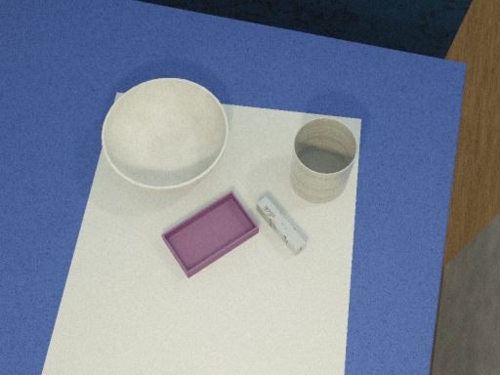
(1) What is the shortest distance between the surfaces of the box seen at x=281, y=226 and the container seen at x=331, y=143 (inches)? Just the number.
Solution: 1.5
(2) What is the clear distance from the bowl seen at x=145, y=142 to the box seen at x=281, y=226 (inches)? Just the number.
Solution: 2.6
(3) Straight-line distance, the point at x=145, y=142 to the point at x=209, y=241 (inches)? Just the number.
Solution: 6.5
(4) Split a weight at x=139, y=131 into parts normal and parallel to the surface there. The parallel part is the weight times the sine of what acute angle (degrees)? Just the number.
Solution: 42
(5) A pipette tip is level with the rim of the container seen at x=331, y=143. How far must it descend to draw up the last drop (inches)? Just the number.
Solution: 3.4
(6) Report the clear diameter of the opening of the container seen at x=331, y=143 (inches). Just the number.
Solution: 2.9
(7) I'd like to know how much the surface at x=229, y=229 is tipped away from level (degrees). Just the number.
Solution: 0
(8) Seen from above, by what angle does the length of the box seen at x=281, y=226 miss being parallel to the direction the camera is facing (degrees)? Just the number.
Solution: 36
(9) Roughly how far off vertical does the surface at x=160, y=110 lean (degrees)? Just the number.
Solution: 41
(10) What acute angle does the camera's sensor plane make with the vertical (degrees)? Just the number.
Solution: 66
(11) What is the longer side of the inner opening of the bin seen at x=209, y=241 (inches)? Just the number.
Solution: 3.9
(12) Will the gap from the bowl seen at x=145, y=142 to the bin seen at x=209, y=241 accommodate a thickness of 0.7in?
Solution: yes
